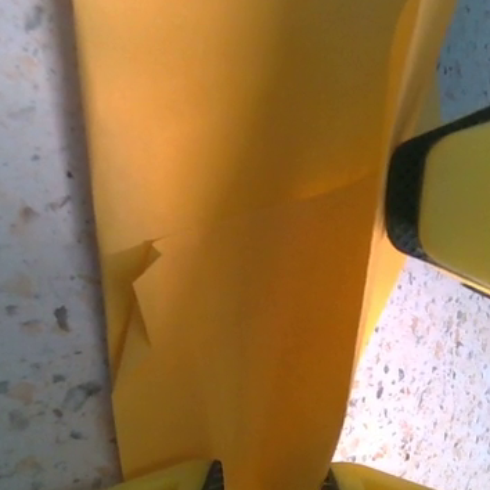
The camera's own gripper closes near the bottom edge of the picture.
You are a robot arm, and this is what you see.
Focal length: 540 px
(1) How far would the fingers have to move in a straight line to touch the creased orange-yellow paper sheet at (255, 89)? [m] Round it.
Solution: ~0.07 meters
